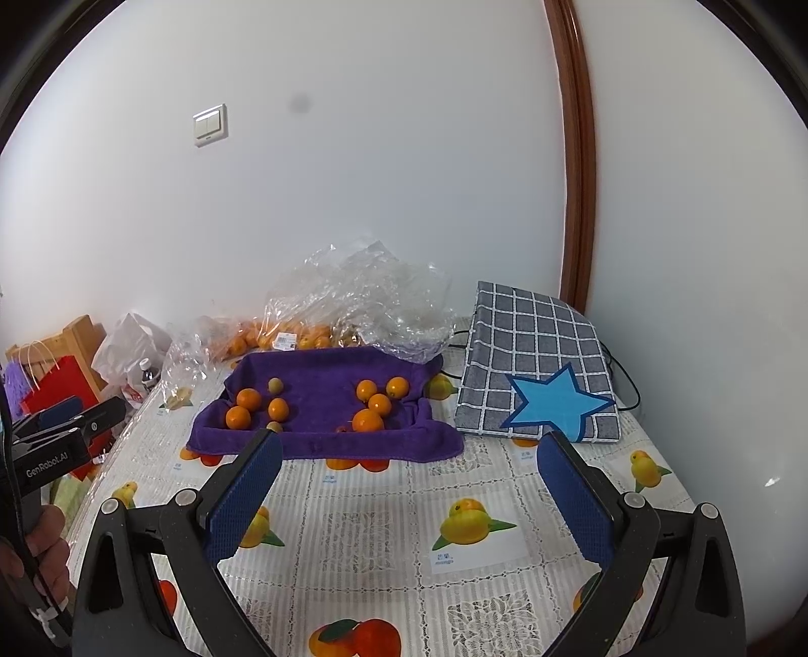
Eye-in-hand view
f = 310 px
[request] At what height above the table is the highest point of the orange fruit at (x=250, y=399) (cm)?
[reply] It reaches 3.8 cm.
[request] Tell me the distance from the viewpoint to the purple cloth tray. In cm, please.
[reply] About 51.2 cm from the camera.
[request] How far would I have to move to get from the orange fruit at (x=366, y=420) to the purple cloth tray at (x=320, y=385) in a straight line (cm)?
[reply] It comes to 16.2 cm.
